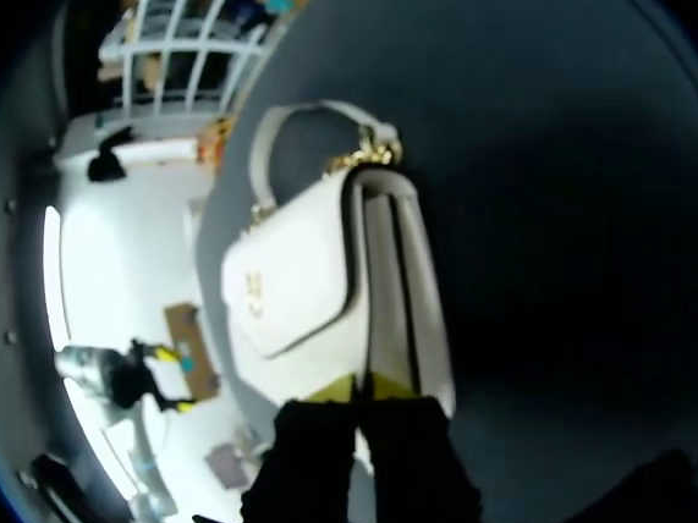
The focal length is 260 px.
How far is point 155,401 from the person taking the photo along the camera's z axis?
1.042ft

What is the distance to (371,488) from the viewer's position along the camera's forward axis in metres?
0.202

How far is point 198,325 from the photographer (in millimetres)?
1979

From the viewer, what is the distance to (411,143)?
0.390 ft

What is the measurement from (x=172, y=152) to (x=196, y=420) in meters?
3.094

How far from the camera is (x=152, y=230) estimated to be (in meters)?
2.188

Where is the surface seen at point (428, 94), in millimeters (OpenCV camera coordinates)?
(38, -83, 105)

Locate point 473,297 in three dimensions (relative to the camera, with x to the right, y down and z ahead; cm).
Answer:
(5.6, 1.6, 10.6)

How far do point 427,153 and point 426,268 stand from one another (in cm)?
5.5

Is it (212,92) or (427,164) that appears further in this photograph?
(212,92)

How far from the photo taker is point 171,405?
12.69 inches

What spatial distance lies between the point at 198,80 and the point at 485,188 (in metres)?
4.011

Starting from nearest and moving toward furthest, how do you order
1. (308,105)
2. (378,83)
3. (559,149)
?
(559,149) → (378,83) → (308,105)

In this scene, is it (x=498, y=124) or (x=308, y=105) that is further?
(x=308, y=105)

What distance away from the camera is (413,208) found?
119 mm

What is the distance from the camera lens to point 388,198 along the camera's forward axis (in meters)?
0.120

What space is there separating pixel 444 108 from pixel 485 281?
82 millimetres

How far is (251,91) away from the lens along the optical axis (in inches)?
10.98

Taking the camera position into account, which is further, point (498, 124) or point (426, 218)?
point (426, 218)

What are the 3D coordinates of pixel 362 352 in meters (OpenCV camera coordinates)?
(0.005, 0.037, 0.103)

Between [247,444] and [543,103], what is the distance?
3.191 m

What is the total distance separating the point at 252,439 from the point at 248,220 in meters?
3.028

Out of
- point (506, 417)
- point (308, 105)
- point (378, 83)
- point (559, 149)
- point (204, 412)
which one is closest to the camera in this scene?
point (559, 149)
